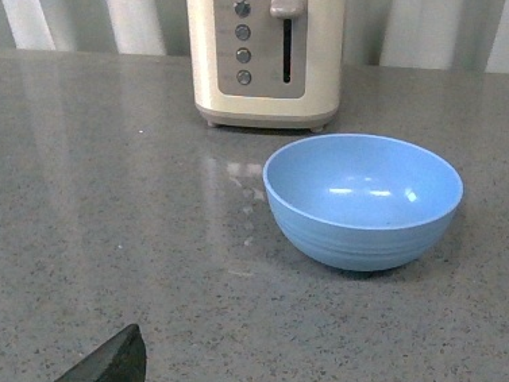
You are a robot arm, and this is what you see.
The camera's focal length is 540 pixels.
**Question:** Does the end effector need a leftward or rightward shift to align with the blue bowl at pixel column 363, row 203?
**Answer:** right

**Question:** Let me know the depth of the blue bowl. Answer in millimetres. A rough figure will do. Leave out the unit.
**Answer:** 426

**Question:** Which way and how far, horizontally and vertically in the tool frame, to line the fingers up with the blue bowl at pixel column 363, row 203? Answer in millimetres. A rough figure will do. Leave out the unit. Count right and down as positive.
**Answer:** [31, 124]

